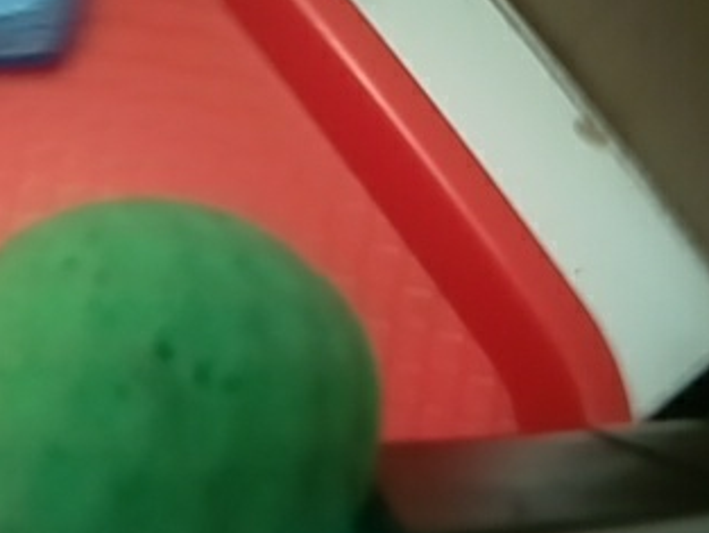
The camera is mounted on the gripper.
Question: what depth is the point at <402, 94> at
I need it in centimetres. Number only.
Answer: 15.8

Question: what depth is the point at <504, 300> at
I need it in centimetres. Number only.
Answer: 16.0

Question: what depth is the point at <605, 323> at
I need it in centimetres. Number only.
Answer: 18.2

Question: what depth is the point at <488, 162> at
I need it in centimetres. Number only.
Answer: 18.1

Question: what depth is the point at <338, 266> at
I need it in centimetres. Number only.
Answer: 16.4

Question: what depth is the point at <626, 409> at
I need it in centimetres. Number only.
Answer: 15.8

